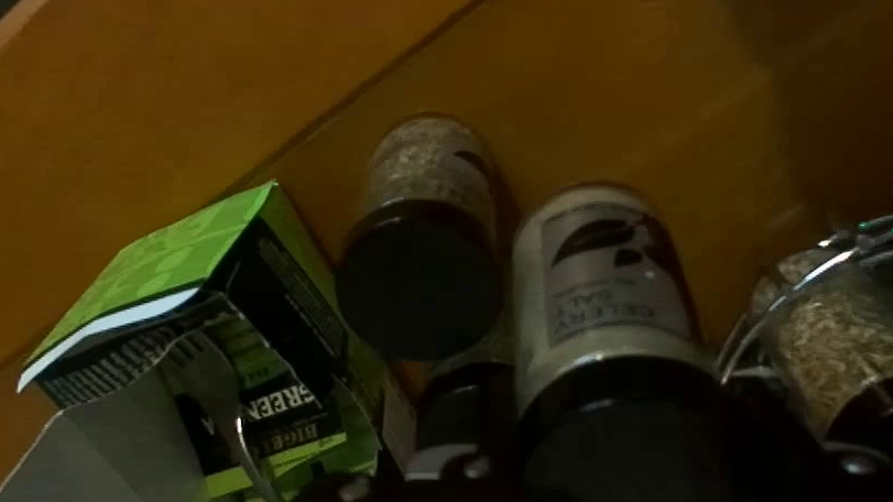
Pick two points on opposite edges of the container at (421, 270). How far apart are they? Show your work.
Physical span ≈ 3.9 cm
Edge pixels: (347, 238), (494, 238)
Apparent span = 494 - 347 = 147 px
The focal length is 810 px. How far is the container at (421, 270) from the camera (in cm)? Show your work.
Distance = focal length * physical span / apparent span = 810 * 3.9 / 147 = 21.5 cm
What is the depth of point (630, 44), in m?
0.268
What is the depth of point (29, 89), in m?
0.274
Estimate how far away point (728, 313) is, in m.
0.321
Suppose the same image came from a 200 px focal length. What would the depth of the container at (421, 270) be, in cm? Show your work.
Distance = focal length * physical span / apparent span = 200 * 3.9 / 147 = 5.3 cm
